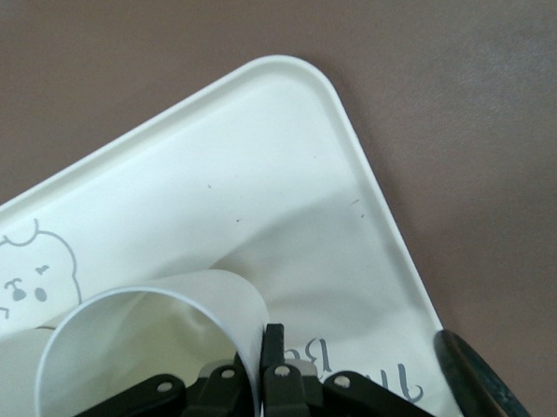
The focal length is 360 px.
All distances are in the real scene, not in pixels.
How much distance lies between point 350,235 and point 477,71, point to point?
Just about 4.0 in.
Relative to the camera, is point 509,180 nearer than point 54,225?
yes
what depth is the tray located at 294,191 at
The tray located at 294,191 sits about 7.6 in away.
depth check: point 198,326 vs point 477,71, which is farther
I'd go with point 198,326.
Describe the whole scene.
A white tray with rounded corners lies on a plain brown surface, with a grey line drawing of an animal's face and some grey lettering on it. A white cup-like object is at the bottom, next to the black parts of a gripper. A few tiny dark specks are scattered on the tray.
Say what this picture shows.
It shows a black gripper at a white cup-like object over a white tray printed with an animal's face, on a brown surface.
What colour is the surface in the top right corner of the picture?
Brown
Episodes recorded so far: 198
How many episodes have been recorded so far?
198 episodes
